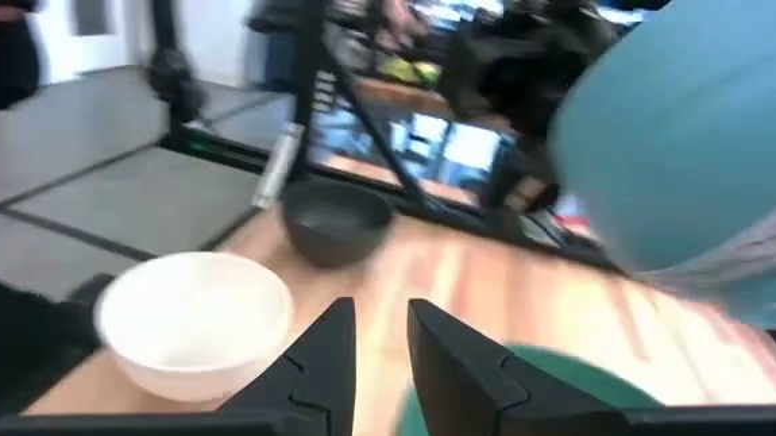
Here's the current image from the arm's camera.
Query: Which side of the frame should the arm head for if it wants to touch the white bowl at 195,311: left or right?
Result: left
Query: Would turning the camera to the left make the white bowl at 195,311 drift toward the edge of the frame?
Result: no
